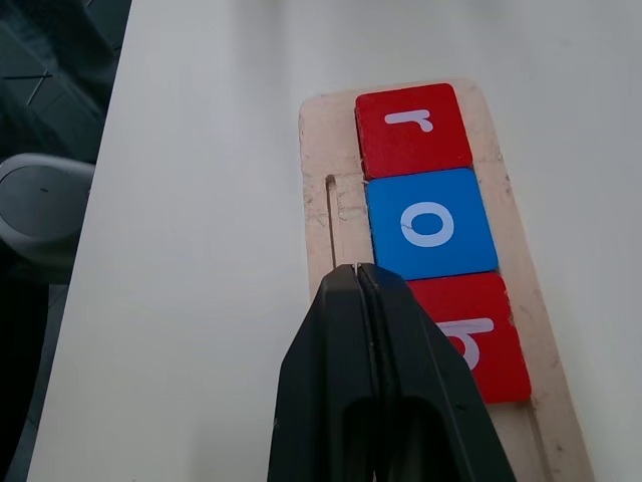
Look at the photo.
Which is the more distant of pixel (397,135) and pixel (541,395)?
pixel (397,135)
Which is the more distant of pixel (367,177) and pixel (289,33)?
pixel (289,33)
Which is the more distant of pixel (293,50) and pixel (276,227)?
pixel (293,50)
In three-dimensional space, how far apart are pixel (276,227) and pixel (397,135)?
2.0 in
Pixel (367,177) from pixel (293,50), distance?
3.3 in
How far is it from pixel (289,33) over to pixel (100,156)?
3.7 in
